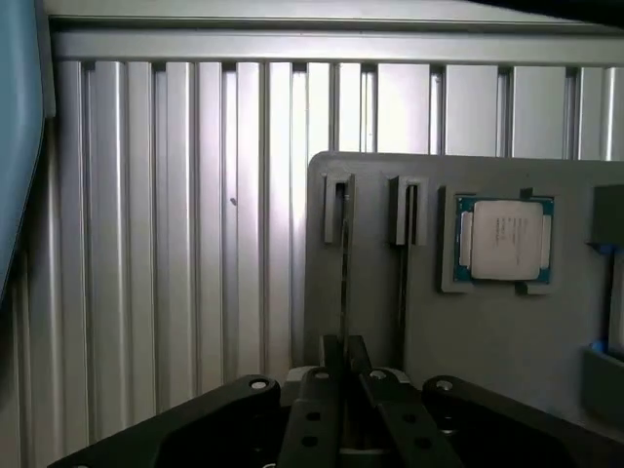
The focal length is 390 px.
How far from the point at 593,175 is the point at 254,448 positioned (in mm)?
230

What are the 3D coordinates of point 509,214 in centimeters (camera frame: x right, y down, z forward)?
(10.5, -1.2, 20.2)

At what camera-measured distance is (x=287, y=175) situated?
0.222 m

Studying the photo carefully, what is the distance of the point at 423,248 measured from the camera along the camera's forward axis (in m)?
0.216

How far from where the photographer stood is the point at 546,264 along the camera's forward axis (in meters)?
0.206

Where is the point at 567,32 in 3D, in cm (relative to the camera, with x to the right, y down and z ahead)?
(15.0, -12.0, 22.2)

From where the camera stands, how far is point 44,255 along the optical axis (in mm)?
222

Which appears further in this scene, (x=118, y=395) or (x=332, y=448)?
(x=118, y=395)

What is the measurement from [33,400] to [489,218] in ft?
0.927

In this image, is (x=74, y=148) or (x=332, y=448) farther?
(x=74, y=148)

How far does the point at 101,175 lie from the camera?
220mm

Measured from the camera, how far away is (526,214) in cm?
20.3

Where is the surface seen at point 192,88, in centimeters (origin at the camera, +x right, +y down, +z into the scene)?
(-6.8, -8.7, 22.0)

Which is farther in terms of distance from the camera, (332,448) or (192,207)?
(192,207)

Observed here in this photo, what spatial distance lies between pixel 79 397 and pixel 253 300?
0.119m

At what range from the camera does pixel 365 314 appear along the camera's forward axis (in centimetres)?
21.8

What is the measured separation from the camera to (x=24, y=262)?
0.222 metres

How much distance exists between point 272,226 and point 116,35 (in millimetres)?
141

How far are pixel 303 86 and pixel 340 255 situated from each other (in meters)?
0.101

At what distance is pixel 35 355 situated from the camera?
22.5 cm
